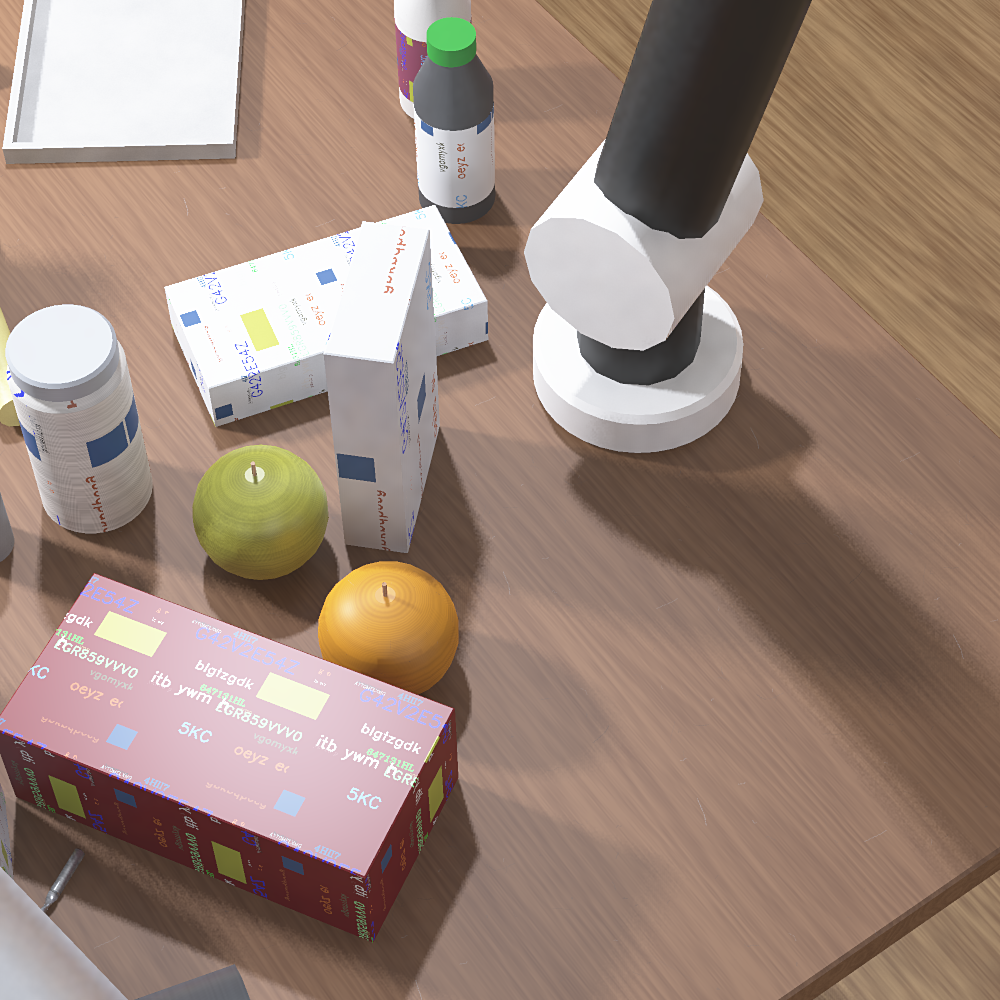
Q: Which sits closer to the camera, the spot at column 770, row 340 or the spot at column 399, row 661, in this frame?
A: The spot at column 399, row 661.
Q: the depth at the box @ column 231, row 754?
A: 1.17 metres.
Q: Is the camera more than 0.5 metres away from the jar @ column 79, row 418?
A: Yes.
Q: If you measured from the camera, would the spot at column 61, row 504 or the spot at column 80, row 91 be closer?
A: The spot at column 61, row 504.
Q: What's the distance to the spot at column 671, row 296 from the camera position?
A: 1.25 metres.
